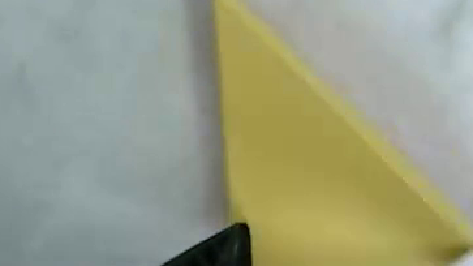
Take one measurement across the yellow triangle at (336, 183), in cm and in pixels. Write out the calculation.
True size ≈ 4.3 cm
Edges: (229, 192), (422, 177)
Size in the image = √((422 - 229)² + (192 - 177)²) = 194 px
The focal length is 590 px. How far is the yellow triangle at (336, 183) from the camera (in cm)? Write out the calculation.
Distance from the camera = focal length × true size / size in the image = 590 × 4.3 / 194 = 13.1 cm
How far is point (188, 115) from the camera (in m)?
0.141
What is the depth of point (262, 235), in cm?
13.4
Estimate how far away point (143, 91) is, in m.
0.139
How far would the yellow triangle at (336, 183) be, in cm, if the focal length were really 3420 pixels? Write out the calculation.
Distance from the camera = focal length × true size / size in the image = 3420 × 4.3 / 194 = 75.8 cm
